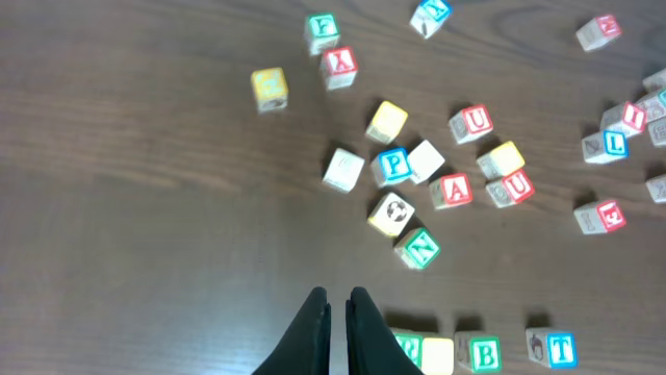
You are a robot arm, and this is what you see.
**Question:** Jaw opening for the green-lettered stray cube located at (x=417, y=248)? Tell me briefly.
**Answer:** Probably around 38 millimetres.

**Question:** need width of the pale yellow-faced cube located at (x=389, y=119)
Tell me briefly.
**Answer:** About 30 millimetres, judging by the image.

**Question:** Any idea how far the green-lettered stray cube located at (x=417, y=248) is from the pale yellow-faced cube located at (x=389, y=119)? Tell me briefly.
**Answer:** About 133 millimetres.

**Question:** Estimate depth: the green-lettered stray cube located at (x=417, y=248). Tell me briefly.
**Answer:** Roughly 325 millimetres from the viewpoint.

